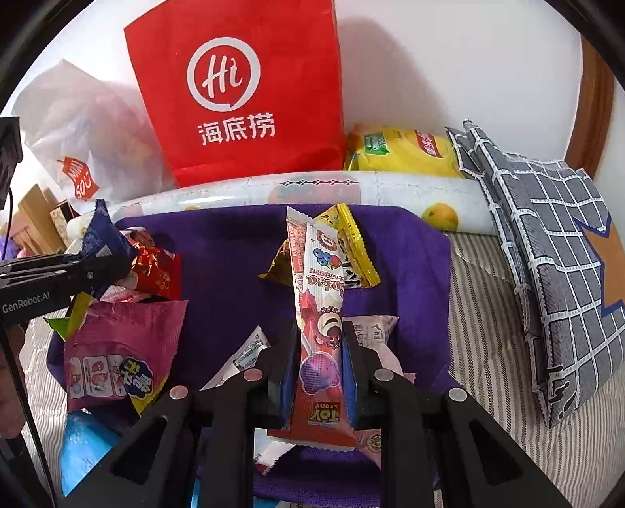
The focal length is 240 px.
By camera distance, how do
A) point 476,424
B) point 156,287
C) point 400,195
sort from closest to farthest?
point 476,424, point 156,287, point 400,195

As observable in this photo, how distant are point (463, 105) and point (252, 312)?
0.390m

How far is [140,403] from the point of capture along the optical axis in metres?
0.105

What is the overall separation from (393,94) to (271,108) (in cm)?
19.0

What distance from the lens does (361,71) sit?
0.260 m

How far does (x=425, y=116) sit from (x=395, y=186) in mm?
189

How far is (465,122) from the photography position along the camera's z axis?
19.6 cm

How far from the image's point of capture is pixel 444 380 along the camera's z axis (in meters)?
0.097

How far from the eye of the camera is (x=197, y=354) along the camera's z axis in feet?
0.507

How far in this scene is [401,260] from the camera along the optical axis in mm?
174

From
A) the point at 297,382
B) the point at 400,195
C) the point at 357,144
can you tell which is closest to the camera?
the point at 297,382

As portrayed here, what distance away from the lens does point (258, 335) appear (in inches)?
5.50

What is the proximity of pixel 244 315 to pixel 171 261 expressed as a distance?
0.096 m

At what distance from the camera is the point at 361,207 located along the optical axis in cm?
19.7

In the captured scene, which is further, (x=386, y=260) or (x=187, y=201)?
(x=187, y=201)

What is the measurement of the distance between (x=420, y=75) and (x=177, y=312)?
15.69 inches

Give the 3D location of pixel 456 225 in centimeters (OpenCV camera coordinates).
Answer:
(13.5, -2.8, 20.1)

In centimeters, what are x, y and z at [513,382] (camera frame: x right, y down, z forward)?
(14.9, 9.2, 11.4)

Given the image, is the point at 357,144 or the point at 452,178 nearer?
the point at 452,178

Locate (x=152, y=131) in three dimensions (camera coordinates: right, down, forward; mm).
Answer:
(-237, -184, 270)

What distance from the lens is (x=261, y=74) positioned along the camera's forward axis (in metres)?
0.176

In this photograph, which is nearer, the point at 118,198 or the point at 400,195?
the point at 400,195

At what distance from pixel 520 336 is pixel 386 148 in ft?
0.768
